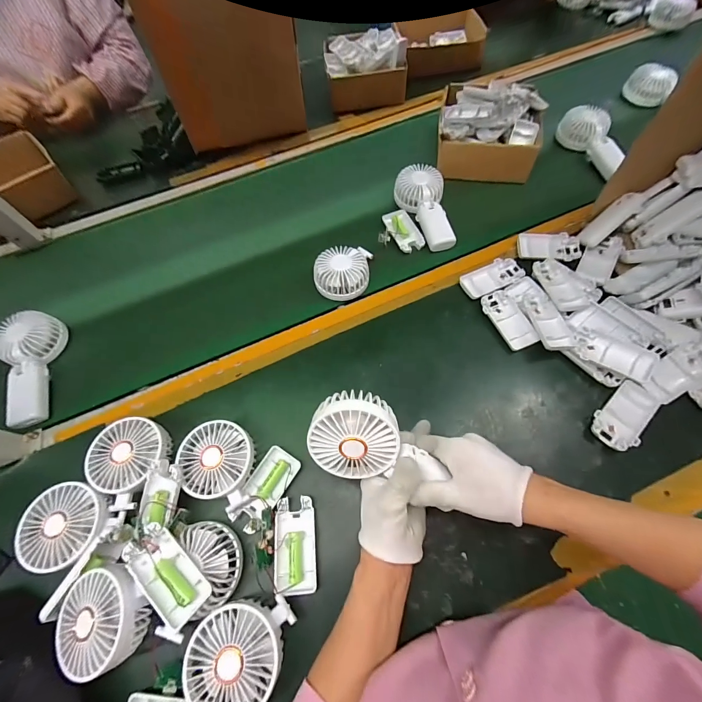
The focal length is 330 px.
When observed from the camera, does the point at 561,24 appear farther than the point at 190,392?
Yes

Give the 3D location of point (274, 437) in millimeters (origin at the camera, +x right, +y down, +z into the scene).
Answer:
(-100, 113, 426)

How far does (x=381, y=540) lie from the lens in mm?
314

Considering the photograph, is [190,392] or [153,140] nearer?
[190,392]

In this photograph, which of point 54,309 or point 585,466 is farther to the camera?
point 54,309

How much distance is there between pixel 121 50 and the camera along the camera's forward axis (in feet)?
2.710

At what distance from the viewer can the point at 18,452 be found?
1.457 ft

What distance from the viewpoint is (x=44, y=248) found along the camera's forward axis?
652mm

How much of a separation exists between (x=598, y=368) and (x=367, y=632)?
425 millimetres

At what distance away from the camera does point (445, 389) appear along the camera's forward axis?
0.454 meters

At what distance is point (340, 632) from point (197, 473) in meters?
0.221

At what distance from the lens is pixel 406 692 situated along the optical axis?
0.249 metres

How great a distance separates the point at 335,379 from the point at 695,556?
1.231 ft

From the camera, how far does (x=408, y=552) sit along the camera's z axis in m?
0.318

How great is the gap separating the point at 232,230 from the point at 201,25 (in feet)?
1.100

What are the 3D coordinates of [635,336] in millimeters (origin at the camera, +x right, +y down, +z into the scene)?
(383, -19, 439)

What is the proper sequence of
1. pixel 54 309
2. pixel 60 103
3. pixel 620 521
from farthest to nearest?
pixel 60 103, pixel 54 309, pixel 620 521

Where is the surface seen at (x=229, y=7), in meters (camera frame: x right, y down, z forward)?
(-0.210, -0.596, 0.566)

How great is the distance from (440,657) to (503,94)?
84.1 cm

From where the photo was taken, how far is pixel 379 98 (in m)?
0.759

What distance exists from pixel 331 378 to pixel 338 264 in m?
0.178

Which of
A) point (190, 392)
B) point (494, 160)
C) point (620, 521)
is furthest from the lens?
point (494, 160)

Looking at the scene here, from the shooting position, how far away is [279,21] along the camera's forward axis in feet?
1.971
